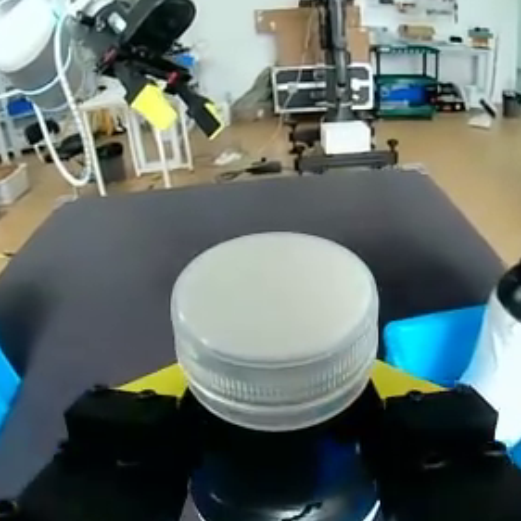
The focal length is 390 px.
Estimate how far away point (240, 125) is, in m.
3.826
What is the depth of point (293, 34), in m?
3.716
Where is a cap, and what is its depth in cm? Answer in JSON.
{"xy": [277, 325], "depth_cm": 7.4}
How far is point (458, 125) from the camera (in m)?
3.602
